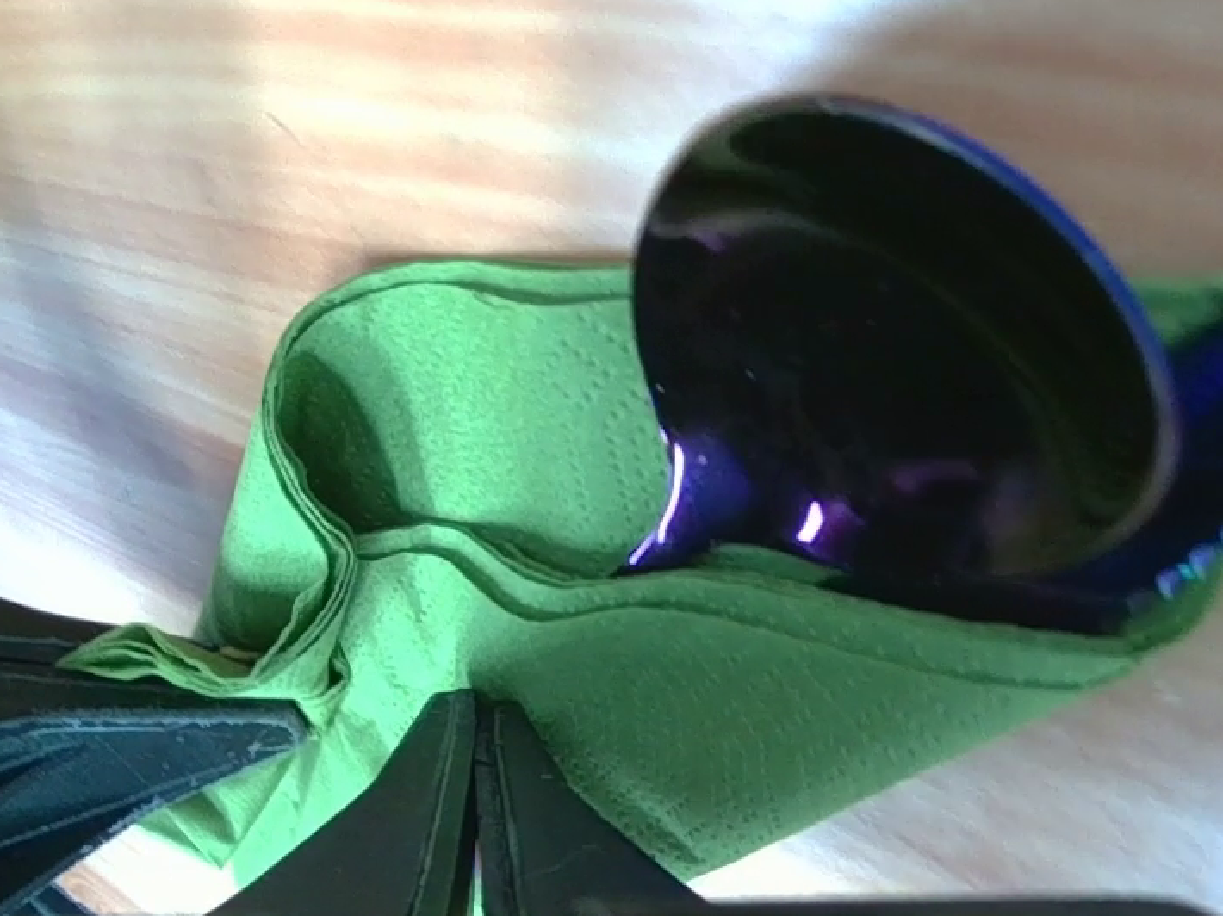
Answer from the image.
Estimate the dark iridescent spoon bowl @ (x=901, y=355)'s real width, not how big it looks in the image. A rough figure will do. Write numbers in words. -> Four centimetres
